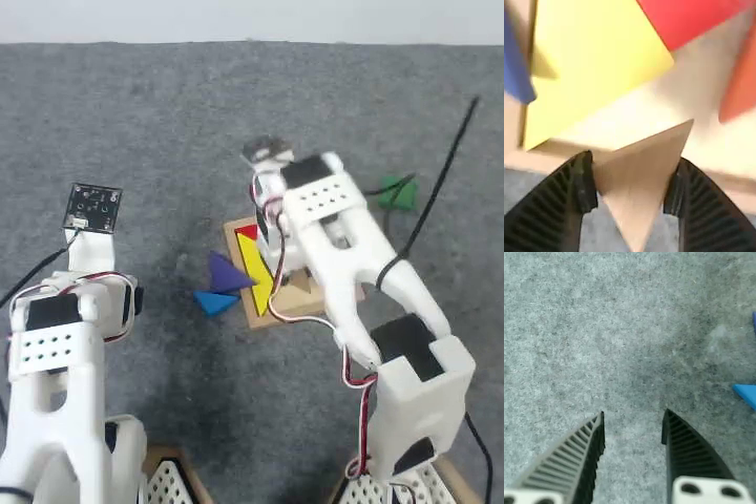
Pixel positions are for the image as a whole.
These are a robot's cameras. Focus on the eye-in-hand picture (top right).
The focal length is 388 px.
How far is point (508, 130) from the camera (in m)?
0.154
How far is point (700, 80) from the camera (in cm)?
14.8
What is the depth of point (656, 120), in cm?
15.8
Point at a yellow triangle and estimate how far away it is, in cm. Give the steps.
Position in the image: (587, 48)
Edge pixels: (535, 24), (658, 36)
Apparent span = sqrt((658 - 535)^2 + (36 - 24)^2) = 124 px
True span: about 4.3 cm
Distance = focal length * true span / apparent span = 388 * 4.3 / 124 = 13.5 cm
